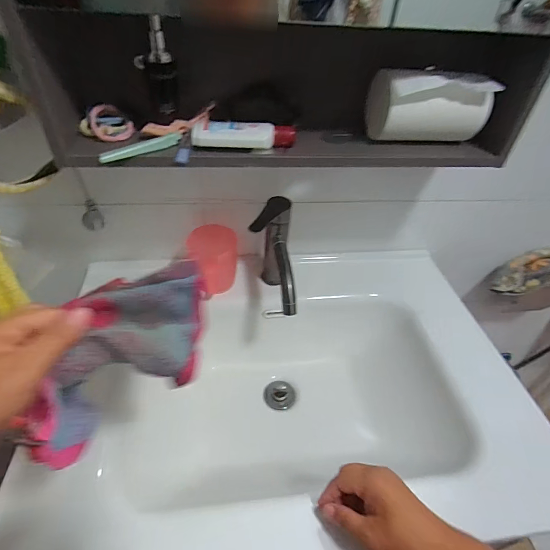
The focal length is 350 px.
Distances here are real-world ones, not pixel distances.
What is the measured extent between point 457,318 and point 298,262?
0.333 meters

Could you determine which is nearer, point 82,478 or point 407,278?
point 82,478

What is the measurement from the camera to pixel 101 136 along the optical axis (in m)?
0.456

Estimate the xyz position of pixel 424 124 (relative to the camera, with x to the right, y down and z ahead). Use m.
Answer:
(0.210, -0.210, 0.489)

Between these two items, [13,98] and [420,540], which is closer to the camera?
[420,540]

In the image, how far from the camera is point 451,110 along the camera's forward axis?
0.479 metres

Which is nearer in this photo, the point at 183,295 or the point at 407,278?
the point at 183,295

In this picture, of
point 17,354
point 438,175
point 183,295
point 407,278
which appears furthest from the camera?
point 438,175

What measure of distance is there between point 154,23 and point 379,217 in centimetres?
51.7

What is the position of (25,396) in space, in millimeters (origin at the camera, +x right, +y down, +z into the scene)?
(-164, 80, 230)

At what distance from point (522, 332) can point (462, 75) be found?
99.1 cm

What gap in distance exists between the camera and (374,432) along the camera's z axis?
660 mm

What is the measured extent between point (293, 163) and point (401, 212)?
0.337 meters

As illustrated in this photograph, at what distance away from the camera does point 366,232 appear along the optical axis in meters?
0.751

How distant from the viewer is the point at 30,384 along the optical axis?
0.760 feet

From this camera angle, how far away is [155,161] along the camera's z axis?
44.9 cm

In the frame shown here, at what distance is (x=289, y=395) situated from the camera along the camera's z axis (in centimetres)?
67.5

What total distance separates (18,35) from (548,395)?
5.442 ft

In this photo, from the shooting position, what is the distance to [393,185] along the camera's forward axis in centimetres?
70.6

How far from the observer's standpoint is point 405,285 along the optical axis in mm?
705

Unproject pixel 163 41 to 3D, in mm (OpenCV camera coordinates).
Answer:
(-137, -287, 429)

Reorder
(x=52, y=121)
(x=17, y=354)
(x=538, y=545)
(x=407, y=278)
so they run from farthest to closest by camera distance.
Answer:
(x=538, y=545)
(x=407, y=278)
(x=52, y=121)
(x=17, y=354)

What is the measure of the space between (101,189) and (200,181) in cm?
16.0
